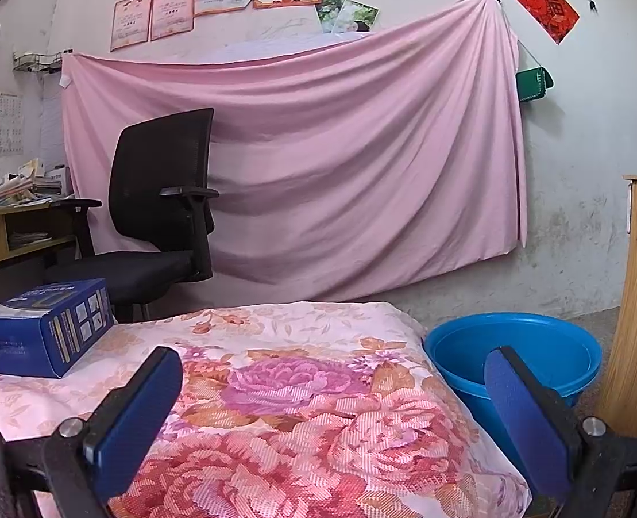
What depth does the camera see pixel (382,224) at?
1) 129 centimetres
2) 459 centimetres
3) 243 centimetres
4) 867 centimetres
1
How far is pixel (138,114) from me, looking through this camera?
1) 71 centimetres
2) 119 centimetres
2
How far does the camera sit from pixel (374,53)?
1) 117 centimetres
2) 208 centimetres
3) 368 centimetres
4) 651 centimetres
1
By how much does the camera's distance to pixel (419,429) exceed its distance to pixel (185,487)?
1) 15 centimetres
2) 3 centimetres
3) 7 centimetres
3
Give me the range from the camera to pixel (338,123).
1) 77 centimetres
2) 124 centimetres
2
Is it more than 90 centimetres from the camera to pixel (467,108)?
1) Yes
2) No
1
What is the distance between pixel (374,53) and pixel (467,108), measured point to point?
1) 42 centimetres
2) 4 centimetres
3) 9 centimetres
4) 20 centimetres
1
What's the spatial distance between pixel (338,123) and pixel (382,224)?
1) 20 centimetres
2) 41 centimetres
2
